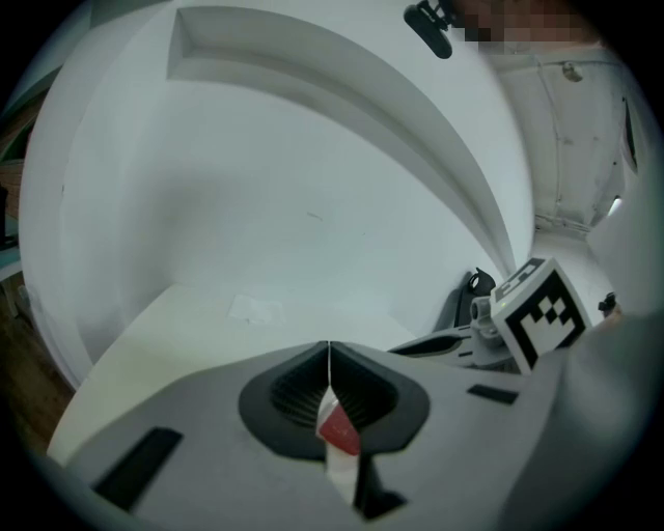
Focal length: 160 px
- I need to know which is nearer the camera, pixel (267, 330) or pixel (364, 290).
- pixel (267, 330)
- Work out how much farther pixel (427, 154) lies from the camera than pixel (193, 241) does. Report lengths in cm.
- 17.3 cm
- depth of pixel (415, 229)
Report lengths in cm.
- 57.4 cm
